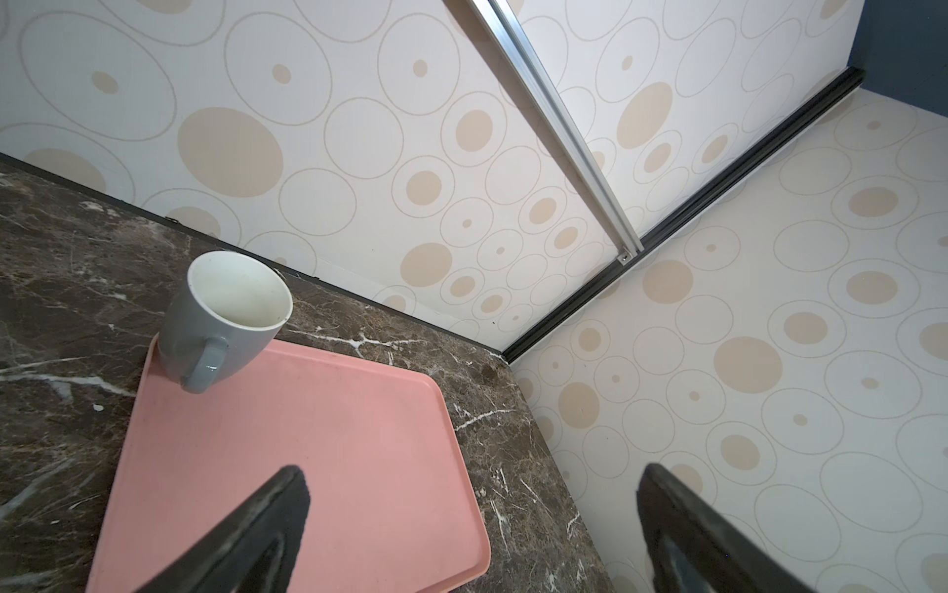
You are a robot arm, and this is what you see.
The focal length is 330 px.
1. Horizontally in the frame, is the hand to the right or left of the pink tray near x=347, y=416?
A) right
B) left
A
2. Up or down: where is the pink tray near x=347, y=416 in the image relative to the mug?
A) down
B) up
A
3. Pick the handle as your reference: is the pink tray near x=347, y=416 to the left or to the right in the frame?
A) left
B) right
B
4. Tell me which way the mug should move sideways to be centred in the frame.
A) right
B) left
A
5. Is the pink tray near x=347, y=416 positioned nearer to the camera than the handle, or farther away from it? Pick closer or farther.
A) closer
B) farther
B
